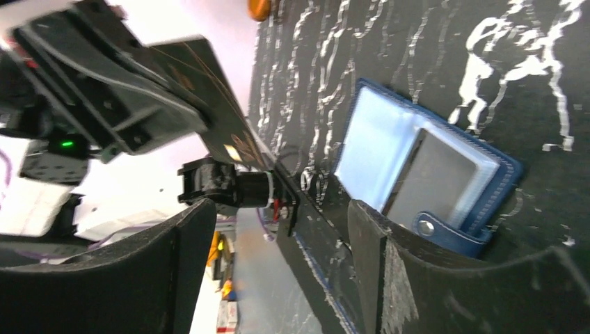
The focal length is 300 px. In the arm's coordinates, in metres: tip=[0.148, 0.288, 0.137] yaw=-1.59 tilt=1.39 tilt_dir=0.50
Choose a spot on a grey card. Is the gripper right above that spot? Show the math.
Grey card: at (430, 177)
Going straight down, the gripper lands at: (447, 206)
Error right in the image: about -0.012 m
Error up in the image: about 0.020 m
Image right, in the arm's axes = (cos(yaw), sin(yaw)) = (cos(-1.59), sin(-1.59)) = (-0.019, -1.000)
Image up, in the arm's axes = (-sin(yaw), cos(yaw)) = (1.000, -0.019)
Move = error right * image right + error up * image up = -0.012 * (-0.019, -1.000) + 0.020 * (1.000, -0.019) = (0.020, 0.012) m
New position = tip + move = (0.148, 0.288) + (0.020, 0.012) = (0.168, 0.300) m
Distance to move = sqrt(0.020^2 + 0.012^2) = 0.023 m
Lined up (within 0.02 m)? 0.023 >= 0.02, so no
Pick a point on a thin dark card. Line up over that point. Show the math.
Thin dark card: at (209, 97)
Going straight down, the gripper lands at: (447, 206)
Error right in the image: about -0.023 m
Error up in the image: about 0.061 m
Image right, in the arm's axes = (cos(yaw), sin(yaw)) = (cos(-1.59), sin(-1.59)) = (-0.019, -1.000)
Image up, in the arm's axes = (-sin(yaw), cos(yaw)) = (1.000, -0.019)
Move = error right * image right + error up * image up = -0.023 * (-0.019, -1.000) + 0.061 * (1.000, -0.019) = (0.061, 0.022) m
New position = tip + move = (0.148, 0.288) + (0.061, 0.022) = (0.209, 0.310) m
Distance to move = sqrt(0.061^2 + 0.022^2) = 0.065 m
Lined up already (within 0.02 m)? 0.065 >= 0.02, so no
